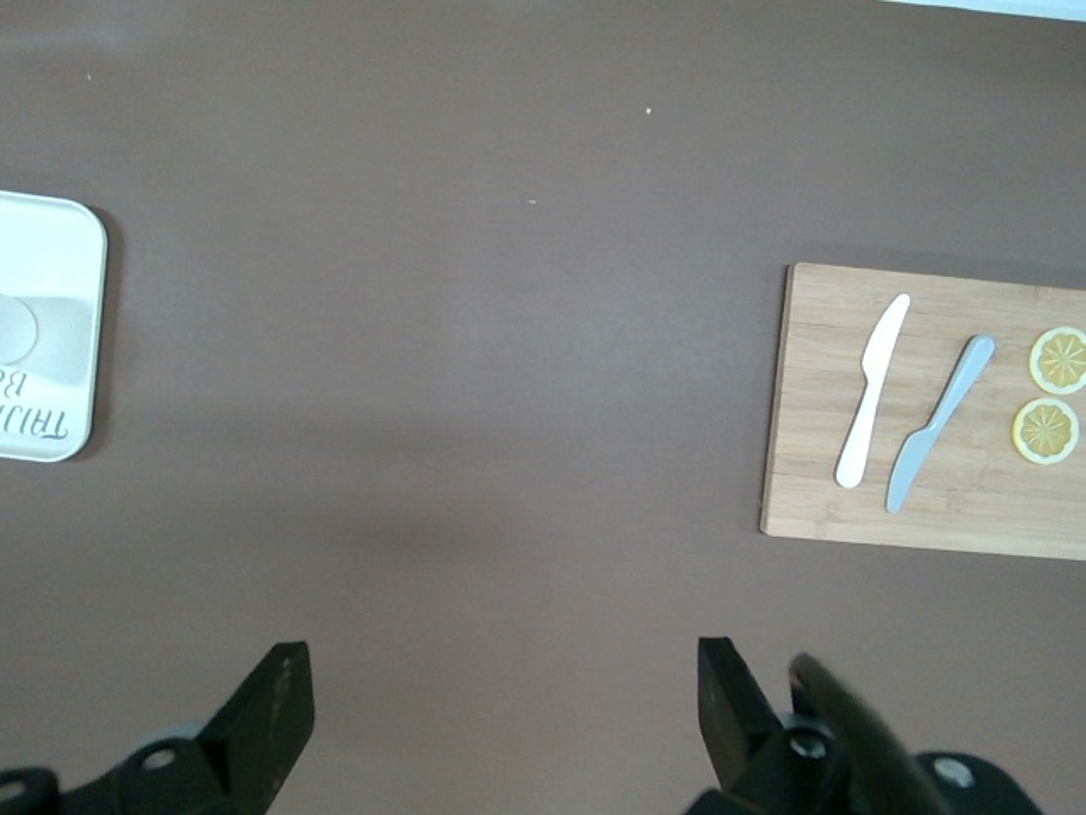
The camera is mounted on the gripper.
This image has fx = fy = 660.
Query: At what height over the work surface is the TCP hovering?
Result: 412 mm
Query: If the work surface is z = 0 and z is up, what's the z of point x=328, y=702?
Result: 0 mm
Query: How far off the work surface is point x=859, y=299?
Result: 15 mm
